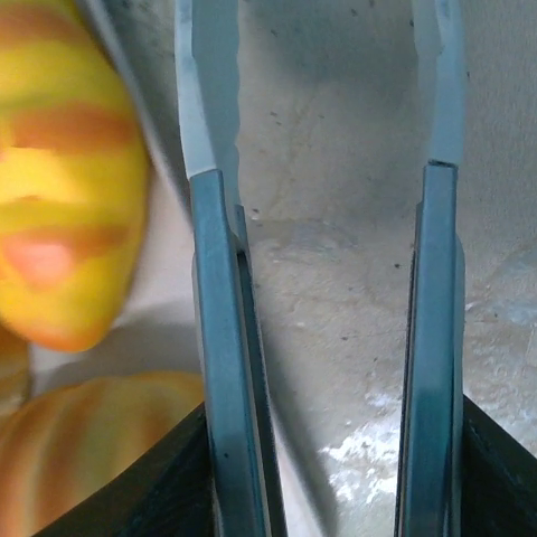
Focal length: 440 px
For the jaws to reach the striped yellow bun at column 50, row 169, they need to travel 0.08 m left, 0.04 m up and 0.04 m forward.
